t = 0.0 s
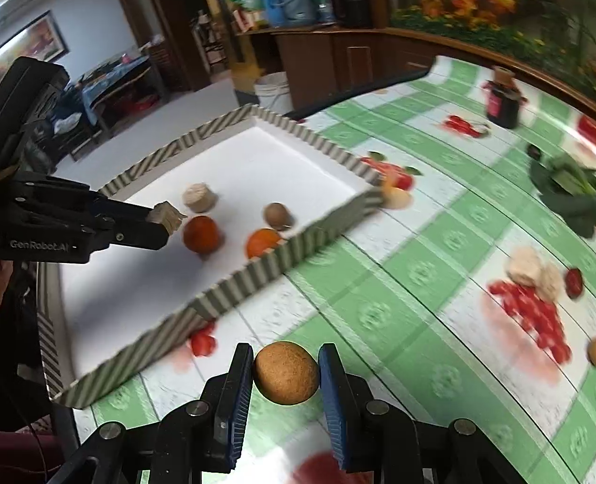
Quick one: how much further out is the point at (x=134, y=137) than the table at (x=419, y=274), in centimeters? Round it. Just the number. 240
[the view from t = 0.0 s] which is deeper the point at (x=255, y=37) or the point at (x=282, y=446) point at (x=255, y=37)
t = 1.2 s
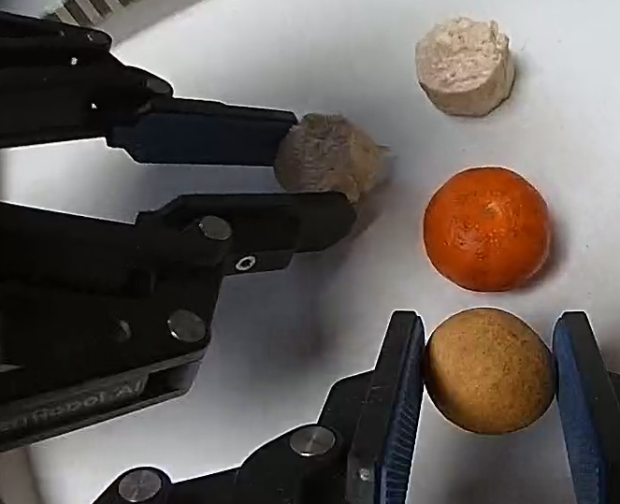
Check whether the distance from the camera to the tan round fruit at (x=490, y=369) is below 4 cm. No
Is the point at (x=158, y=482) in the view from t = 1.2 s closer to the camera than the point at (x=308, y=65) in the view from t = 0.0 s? Yes
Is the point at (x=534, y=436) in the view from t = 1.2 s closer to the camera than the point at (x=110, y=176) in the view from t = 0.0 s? Yes
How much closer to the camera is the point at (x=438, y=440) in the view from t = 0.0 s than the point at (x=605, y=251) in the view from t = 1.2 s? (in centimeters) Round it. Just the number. 9
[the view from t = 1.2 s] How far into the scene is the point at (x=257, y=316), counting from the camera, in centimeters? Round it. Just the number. 17
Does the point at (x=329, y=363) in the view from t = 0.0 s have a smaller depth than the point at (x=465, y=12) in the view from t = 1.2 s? Yes
